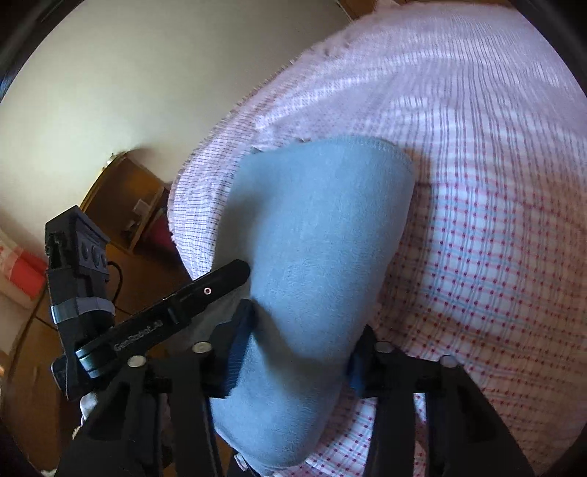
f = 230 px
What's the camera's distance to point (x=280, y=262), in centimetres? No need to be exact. It's roughly 11 centimetres from the lens.
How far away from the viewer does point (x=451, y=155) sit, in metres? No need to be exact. Roughly 0.10 metres from the viewpoint.
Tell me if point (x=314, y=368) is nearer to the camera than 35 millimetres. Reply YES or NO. NO.
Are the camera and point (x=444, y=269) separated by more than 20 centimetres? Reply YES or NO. NO.
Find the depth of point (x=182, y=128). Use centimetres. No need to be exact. Depth: 126 centimetres.
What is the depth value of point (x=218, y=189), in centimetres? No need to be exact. Approximately 27 centimetres.
